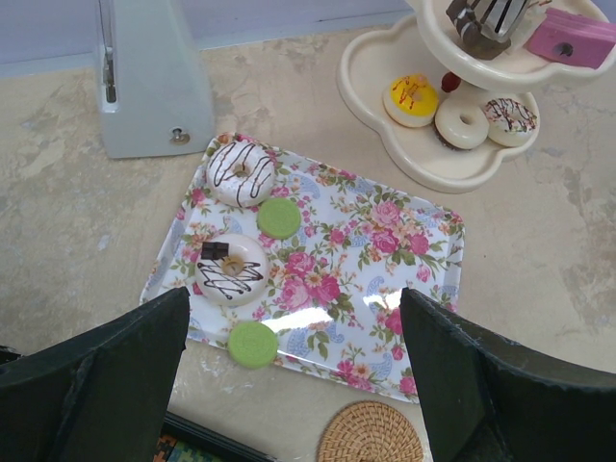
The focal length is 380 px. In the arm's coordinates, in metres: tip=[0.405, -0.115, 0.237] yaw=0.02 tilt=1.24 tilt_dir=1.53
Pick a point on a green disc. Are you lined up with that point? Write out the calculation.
Green disc: pixel (253, 342)
Spot straight below the gripper: (260, 346)
Offset right in the image ~ -0.006 m
Offset up in the image ~ 0.003 m
Image right, in the arm's axes = (cos(yaw), sin(yaw)) = (cos(0.02), sin(0.02)) = (1.000, 0.020)
Image up, in the arm's axes = (-sin(yaw), cos(yaw)) = (-0.020, 1.000)
Move = offset right * image right + offset up * image up = -0.006 * (1.000, 0.020) + 0.003 * (-0.020, 1.000) = (-0.006, 0.003) m
Target = tip + move = (0.405, -0.115) + (-0.006, 0.003) = (0.399, -0.112) m
Distance to move = sqrt((-0.006)**2 + 0.003**2) = 0.007 m
Lined up (within 0.02 m)? 0.007 < 0.02, so yes
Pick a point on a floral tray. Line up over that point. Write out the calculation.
Floral tray: pixel (369, 241)
Spot straight below the gripper: (260, 346)
Offset right in the image ~ 0.112 m
Offset up in the image ~ 0.113 m
Image right, in the arm's axes = (cos(yaw), sin(yaw)) = (cos(0.02), sin(0.02)) = (1.000, 0.020)
Image up, in the arm's axes = (-sin(yaw), cos(yaw)) = (-0.020, 1.000)
Move = offset right * image right + offset up * image up = 0.112 * (1.000, 0.020) + 0.113 * (-0.020, 1.000) = (0.110, 0.115) m
Target = tip + move = (0.405, -0.115) + (0.110, 0.115) = (0.515, 0.000) m
Distance to move = sqrt(0.110**2 + 0.115**2) = 0.159 m
Lined up already (within 0.02 m)? 0.159 >= 0.02, so no
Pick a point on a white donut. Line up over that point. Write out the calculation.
White donut: pixel (241, 173)
Spot straight below the gripper: (260, 346)
Offset right in the image ~ -0.028 m
Offset up in the image ~ 0.162 m
Image right, in the arm's axes = (cos(yaw), sin(yaw)) = (cos(0.02), sin(0.02)) = (1.000, 0.020)
Image up, in the arm's axes = (-sin(yaw), cos(yaw)) = (-0.020, 1.000)
Move = offset right * image right + offset up * image up = -0.028 * (1.000, 0.020) + 0.162 * (-0.020, 1.000) = (-0.031, 0.161) m
Target = tip + move = (0.405, -0.115) + (-0.031, 0.161) = (0.374, 0.046) m
Distance to move = sqrt((-0.031)**2 + 0.161**2) = 0.164 m
Lined up already (within 0.02 m)? 0.164 >= 0.02, so no
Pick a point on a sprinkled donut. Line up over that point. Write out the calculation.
Sprinkled donut: pixel (512, 120)
Spot straight below the gripper: (260, 346)
Offset right in the image ~ 0.299 m
Offset up in the image ~ 0.274 m
Image right, in the arm's axes = (cos(yaw), sin(yaw)) = (cos(0.02), sin(0.02)) = (1.000, 0.020)
Image up, in the arm's axes = (-sin(yaw), cos(yaw)) = (-0.020, 1.000)
Move = offset right * image right + offset up * image up = 0.299 * (1.000, 0.020) + 0.274 * (-0.020, 1.000) = (0.294, 0.280) m
Target = tip + move = (0.405, -0.115) + (0.294, 0.280) = (0.699, 0.165) m
Distance to move = sqrt(0.294**2 + 0.280**2) = 0.406 m
Lined up already (within 0.02 m)? 0.406 >= 0.02, so no
